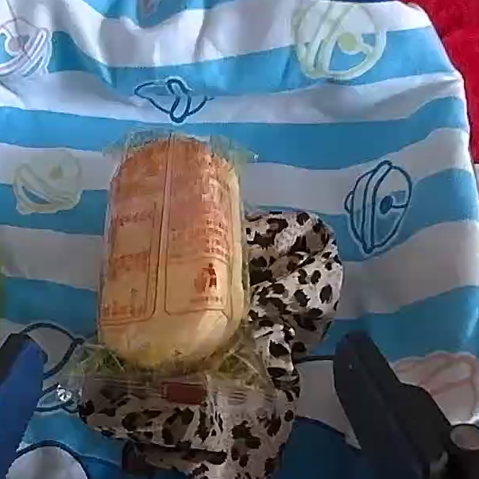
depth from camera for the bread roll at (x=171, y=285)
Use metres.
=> 0.126 metres, roughly.
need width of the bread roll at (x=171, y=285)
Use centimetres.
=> 4.0 centimetres
